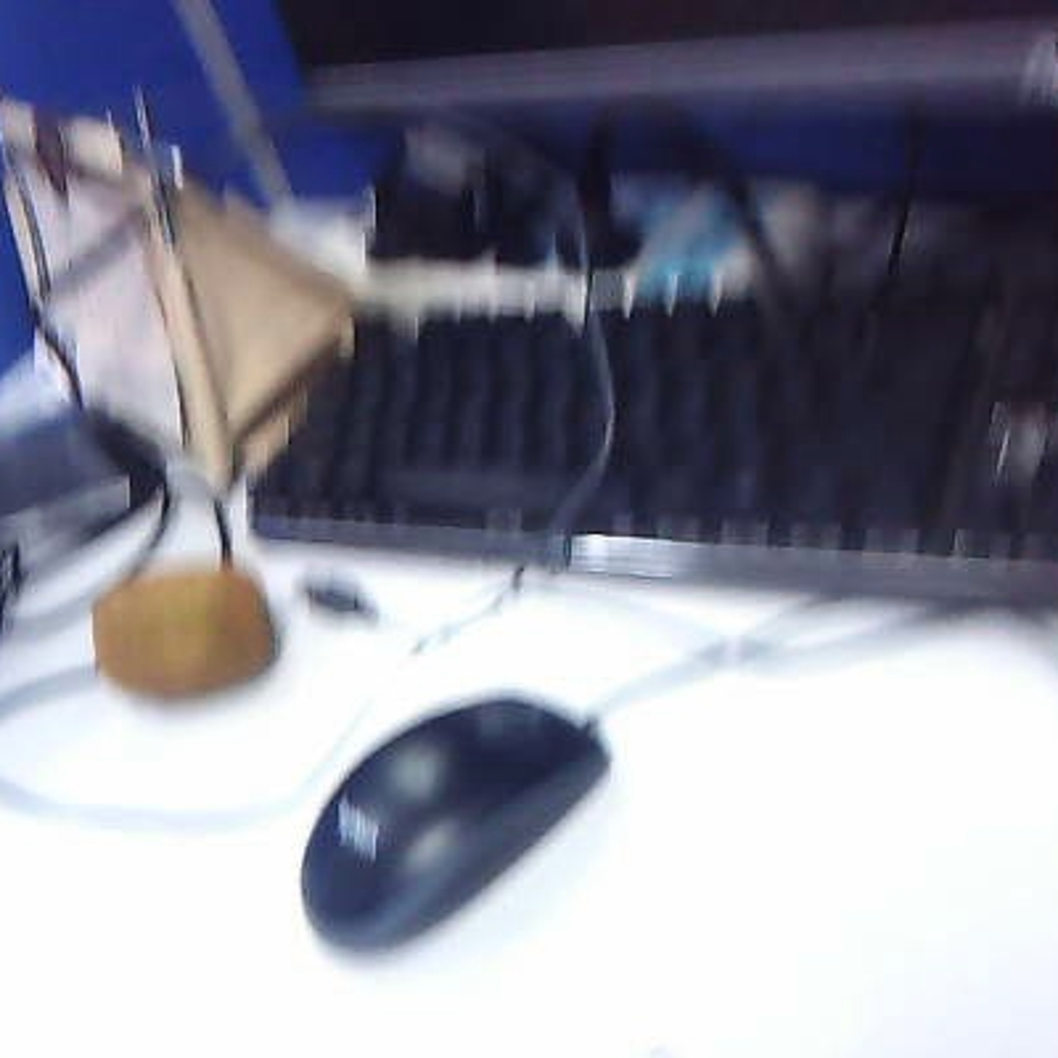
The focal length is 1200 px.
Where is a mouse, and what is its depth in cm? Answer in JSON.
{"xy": [461, 792], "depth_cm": 35.9}
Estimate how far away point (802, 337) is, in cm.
44.0
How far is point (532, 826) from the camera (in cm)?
36.5
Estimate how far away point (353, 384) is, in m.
0.542
